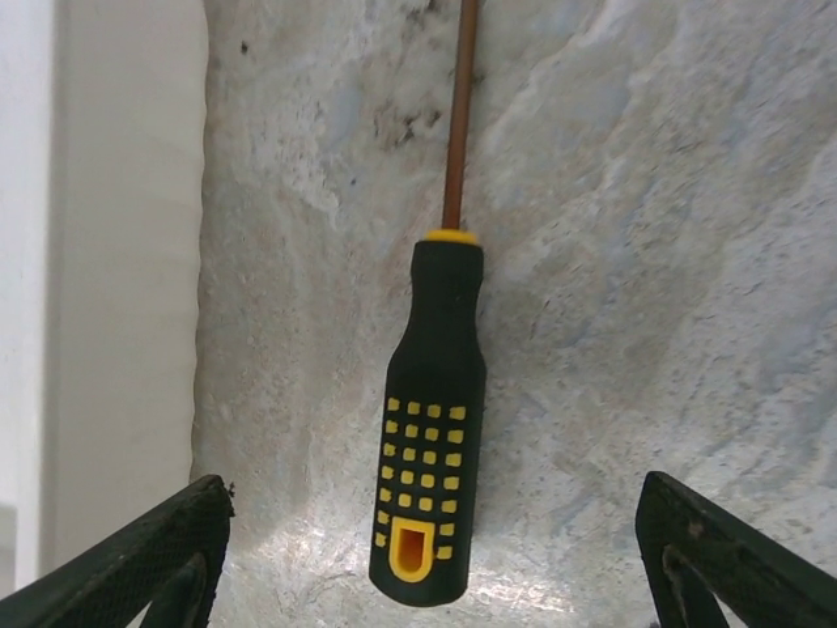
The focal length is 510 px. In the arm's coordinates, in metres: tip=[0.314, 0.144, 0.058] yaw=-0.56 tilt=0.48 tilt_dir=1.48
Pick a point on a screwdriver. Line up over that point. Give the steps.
Screwdriver: at (429, 419)
Spot straight below the gripper: (460, 458)
Error right in the picture ≈ -0.007 m
Error up in the picture ≈ 0.009 m
Picture right, in the arm's axes = (cos(yaw), sin(yaw)) = (cos(-0.56), sin(-0.56)) = (0.847, -0.531)
Picture up, in the arm's axes = (-sin(yaw), cos(yaw)) = (0.531, 0.847)
Move = error right × picture right + error up × picture up = -0.007 × (0.847, -0.531) + 0.009 × (0.531, 0.847) = (-0.001, 0.011) m
Target = tip + move = (0.314, 0.144) + (-0.001, 0.011) = (0.313, 0.155) m
Length of the move = √((-0.001)² + 0.011²) = 0.011 m
Lined up to begin with (within 0.02 m)? 0.011 < 0.02, so yes
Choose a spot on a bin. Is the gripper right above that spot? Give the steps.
Bin: at (118, 262)
Spot straight below the gripper: (460, 458)
Error right in the picture ≈ -0.075 m
Error up in the picture ≈ 0.046 m
Picture right, in the arm's axes = (cos(yaw), sin(yaw)) = (cos(-0.56), sin(-0.56)) = (0.847, -0.531)
Picture up, in the arm's axes = (-sin(yaw), cos(yaw)) = (0.531, 0.847)
Move = error right × picture right + error up × picture up = -0.075 × (0.847, -0.531) + 0.046 × (0.531, 0.847) = (-0.039, 0.079) m
Target = tip + move = (0.314, 0.144) + (-0.039, 0.079) = (0.275, 0.223) m
Length of the move = √((-0.039)² + 0.079²) = 0.088 m
Lined up (within 0.02 m)? 0.088 ≥ 0.02, so no
